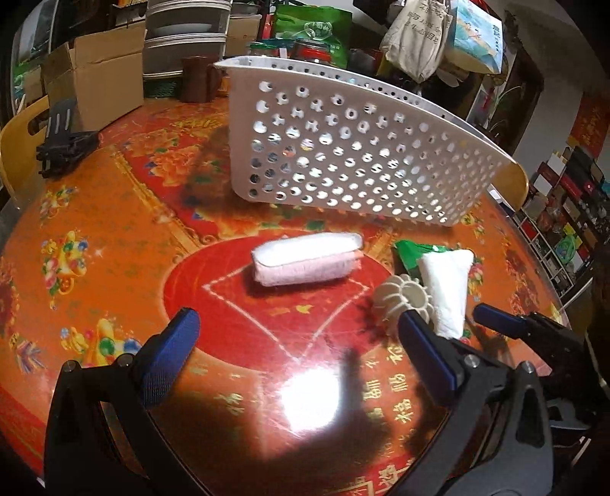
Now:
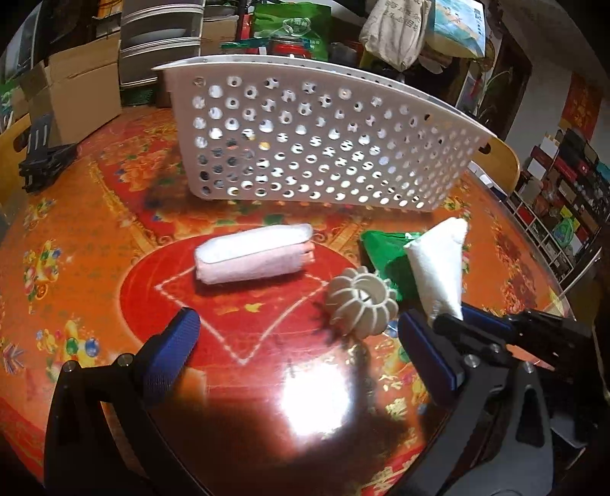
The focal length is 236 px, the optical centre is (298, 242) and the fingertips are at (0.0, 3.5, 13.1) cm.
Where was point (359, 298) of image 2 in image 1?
[405, 302]
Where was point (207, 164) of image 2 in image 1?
[260, 167]
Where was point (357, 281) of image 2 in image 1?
[402, 287]
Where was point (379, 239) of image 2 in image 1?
[412, 249]
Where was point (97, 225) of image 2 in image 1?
[130, 219]
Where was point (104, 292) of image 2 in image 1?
[144, 290]
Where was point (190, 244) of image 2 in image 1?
[237, 245]
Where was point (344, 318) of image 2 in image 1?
[390, 319]
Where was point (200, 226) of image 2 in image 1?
[245, 227]
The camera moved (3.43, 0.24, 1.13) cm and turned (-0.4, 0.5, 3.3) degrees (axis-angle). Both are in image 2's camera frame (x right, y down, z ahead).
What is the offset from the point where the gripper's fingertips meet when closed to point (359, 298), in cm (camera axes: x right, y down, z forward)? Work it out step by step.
Match in image 1: (405, 302)
Lens distortion: too large to triangulate
Depth ≈ 12.1 cm
Right of the camera = (x - centre x) × depth / focal length = (359 - 298) × 12.1 / 236 = 3.1 cm
Down from the camera = (y - centre y) × depth / focal length = (298 - 242) × 12.1 / 236 = 2.9 cm
Offset = (right, down, depth) - fingertips = (3.1, 2.9, 12.1) - (0.0, 3.5, 13.1) = (3.1, -0.6, -1.0) cm
Between the fingers? maybe
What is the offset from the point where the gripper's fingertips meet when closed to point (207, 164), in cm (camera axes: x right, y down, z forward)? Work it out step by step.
Match in image 1: (260, 167)
Lens distortion: too large to triangulate
Depth ≈ 16.4 cm
Right of the camera ≈ -7.0 cm
Down from the camera ≈ -6.0 cm
Offset = (right, down, depth) - fingertips = (-7.0, -6.0, 16.4) - (0.0, 3.5, 13.1) = (-7.0, -9.5, 3.3) cm
Between the fingers? no
